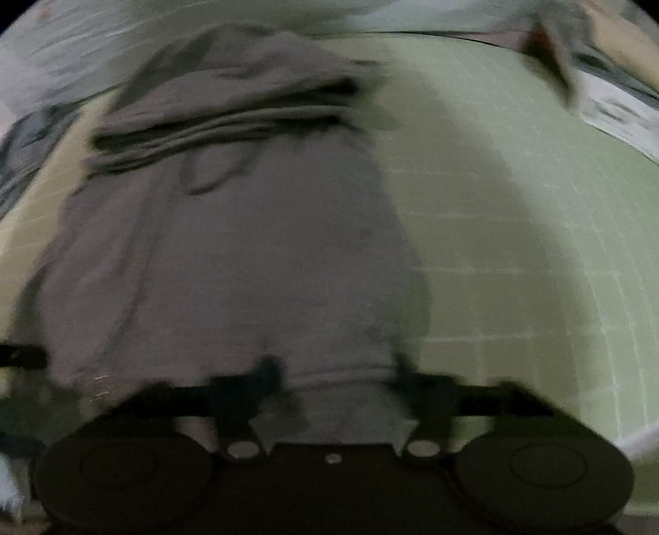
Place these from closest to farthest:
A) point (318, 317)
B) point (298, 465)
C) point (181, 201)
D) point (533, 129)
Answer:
point (298, 465)
point (318, 317)
point (181, 201)
point (533, 129)

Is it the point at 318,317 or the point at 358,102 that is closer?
the point at 318,317

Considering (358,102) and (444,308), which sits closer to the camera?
(444,308)

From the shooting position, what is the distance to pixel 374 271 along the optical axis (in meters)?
0.182

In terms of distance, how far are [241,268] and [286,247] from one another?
0.105 ft

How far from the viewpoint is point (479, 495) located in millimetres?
39

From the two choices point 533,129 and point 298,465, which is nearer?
point 298,465

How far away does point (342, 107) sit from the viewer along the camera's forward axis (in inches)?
9.36

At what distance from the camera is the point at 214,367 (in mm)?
162

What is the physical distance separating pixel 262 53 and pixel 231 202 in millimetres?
179

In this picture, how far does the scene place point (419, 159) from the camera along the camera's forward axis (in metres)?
0.235

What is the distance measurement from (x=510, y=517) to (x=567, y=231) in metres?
0.243

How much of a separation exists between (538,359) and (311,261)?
15.5 centimetres

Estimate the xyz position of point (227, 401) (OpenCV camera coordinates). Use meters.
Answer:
(-0.030, 0.031, 0.076)

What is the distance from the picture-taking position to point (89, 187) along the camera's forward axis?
25.6cm

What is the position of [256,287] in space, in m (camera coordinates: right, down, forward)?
(-0.048, 0.000, 0.184)

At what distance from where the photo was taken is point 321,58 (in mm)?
232

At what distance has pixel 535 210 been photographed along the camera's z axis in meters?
0.206

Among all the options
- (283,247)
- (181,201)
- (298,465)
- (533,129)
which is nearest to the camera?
(298,465)

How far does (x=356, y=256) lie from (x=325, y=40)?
0.455 meters

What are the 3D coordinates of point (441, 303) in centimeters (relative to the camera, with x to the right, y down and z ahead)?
(6.3, 1.0, 17.6)

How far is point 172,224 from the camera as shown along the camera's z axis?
0.216m

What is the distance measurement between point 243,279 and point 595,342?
24.3 cm
